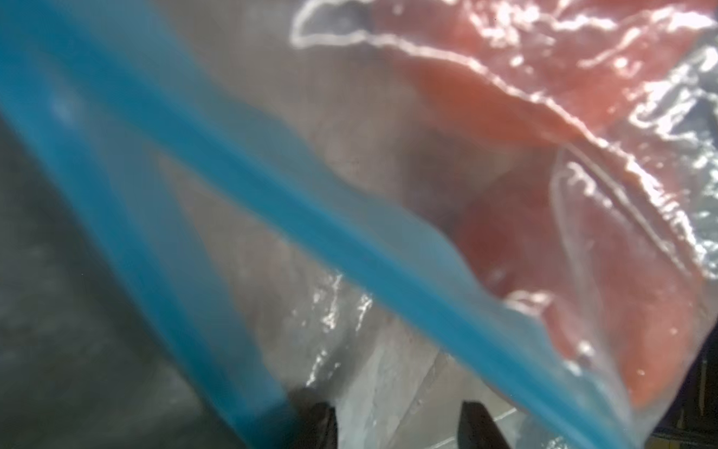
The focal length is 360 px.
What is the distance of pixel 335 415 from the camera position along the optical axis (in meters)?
0.092

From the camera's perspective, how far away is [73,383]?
0.063 metres

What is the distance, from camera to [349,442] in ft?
0.346

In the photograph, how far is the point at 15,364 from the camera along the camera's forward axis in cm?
5.8

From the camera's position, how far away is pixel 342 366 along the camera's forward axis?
0.329ft

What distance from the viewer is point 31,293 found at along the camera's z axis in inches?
2.23

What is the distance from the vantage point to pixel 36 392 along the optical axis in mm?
60

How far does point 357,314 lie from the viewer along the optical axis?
99mm

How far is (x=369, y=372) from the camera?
0.346 feet
